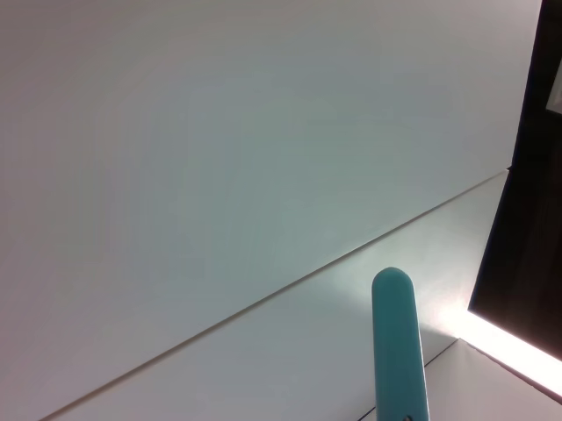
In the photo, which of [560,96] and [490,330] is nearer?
[560,96]

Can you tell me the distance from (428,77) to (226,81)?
30.9 centimetres

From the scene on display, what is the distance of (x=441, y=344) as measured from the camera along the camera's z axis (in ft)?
3.461

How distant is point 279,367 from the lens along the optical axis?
682mm

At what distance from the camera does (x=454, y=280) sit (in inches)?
37.88

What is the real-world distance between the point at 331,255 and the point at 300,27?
0.284 metres

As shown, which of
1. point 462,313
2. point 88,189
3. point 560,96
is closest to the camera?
point 88,189

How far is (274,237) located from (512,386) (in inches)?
27.39

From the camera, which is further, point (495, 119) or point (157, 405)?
point (495, 119)

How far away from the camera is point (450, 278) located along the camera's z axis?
94.6cm

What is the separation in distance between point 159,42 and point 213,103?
0.072 meters

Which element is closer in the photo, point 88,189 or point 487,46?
point 88,189

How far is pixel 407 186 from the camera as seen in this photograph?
28.38 inches

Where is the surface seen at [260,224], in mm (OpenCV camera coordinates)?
(-15, 13, 554)

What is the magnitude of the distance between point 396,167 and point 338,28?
22.3 cm

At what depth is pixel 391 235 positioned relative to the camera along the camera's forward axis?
29.25 inches

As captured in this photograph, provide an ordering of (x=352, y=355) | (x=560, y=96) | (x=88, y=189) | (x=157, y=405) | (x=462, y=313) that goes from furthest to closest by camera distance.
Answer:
(x=560, y=96) > (x=462, y=313) > (x=352, y=355) > (x=157, y=405) > (x=88, y=189)

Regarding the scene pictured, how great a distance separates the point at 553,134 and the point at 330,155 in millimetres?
2367

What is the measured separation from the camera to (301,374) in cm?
72.6

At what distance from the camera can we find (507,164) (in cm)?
91.2

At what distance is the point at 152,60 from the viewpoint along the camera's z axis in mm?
408

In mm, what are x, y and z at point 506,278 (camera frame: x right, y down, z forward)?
(1313, 375, 3069)

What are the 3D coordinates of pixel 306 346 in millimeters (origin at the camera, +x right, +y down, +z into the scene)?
(40, 175, 704)
